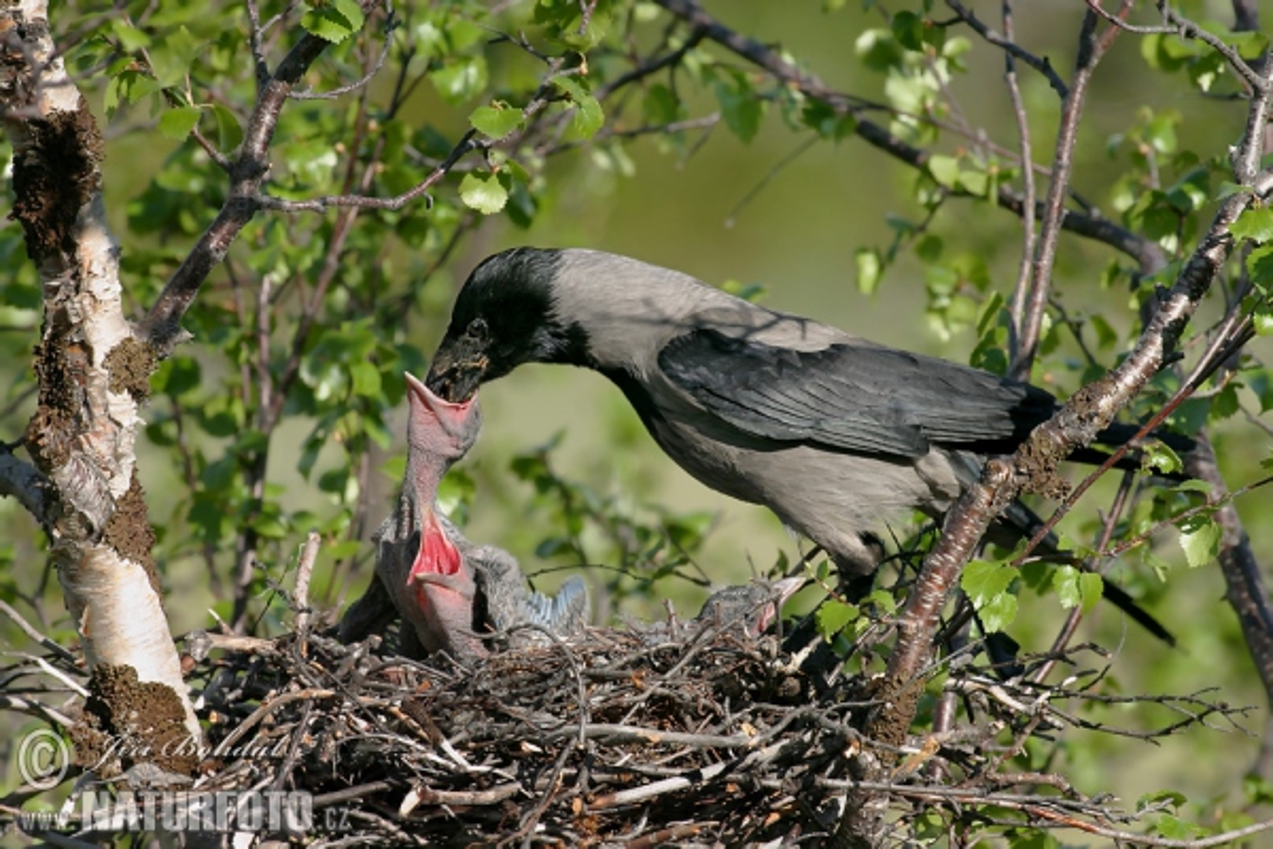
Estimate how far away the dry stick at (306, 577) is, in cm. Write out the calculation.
Endpoints: (312, 531), (297, 634)
Physical size ~ 29.4 cm
Apparent size = sqrt((312 - 297)**2 + (634 - 531)**2) = 104 px
Focal length ~ 2790 px
Depth = focal length * physical size / apparent size = 2790 * 29.4 / 104 = 788.7 cm
